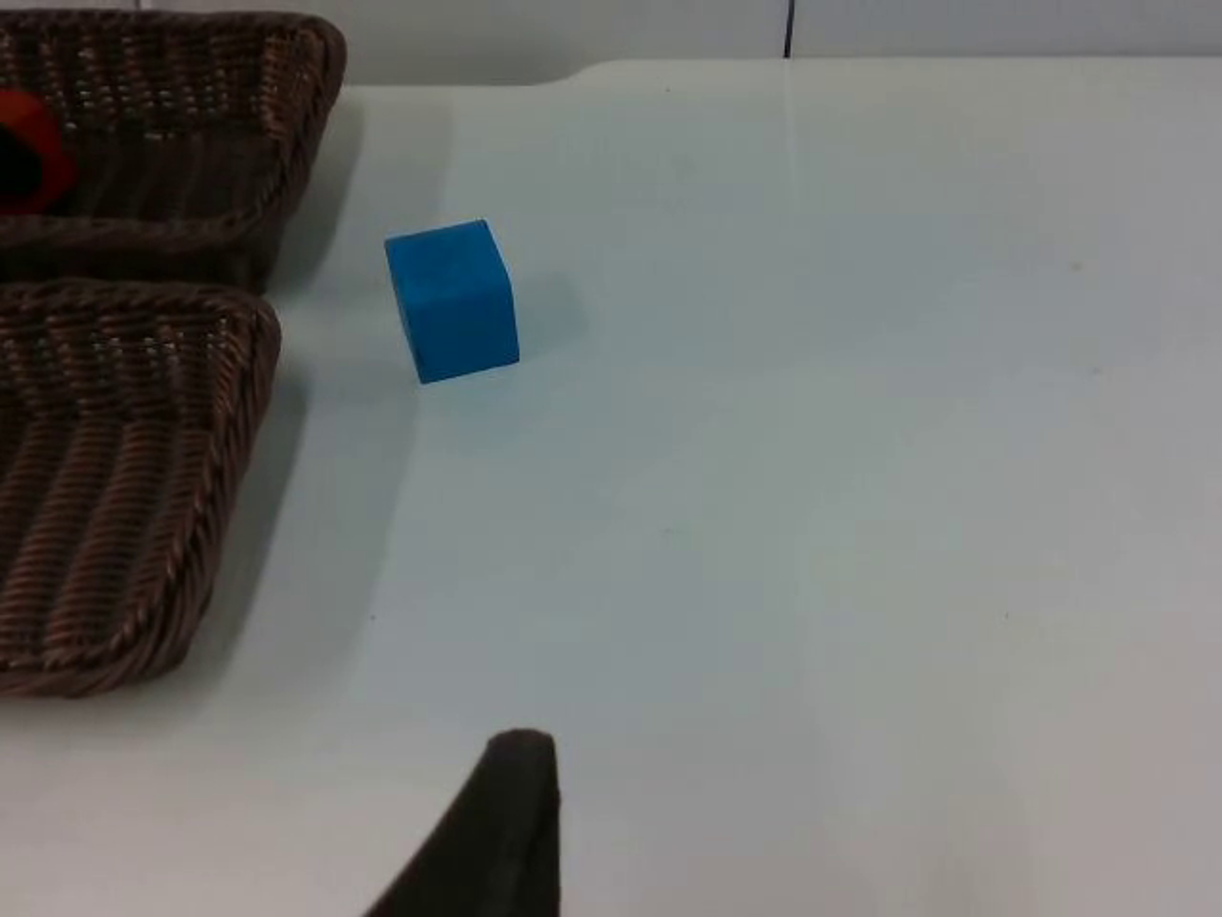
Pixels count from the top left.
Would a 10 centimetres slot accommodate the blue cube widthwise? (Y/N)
Y
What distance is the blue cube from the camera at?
52.3 centimetres
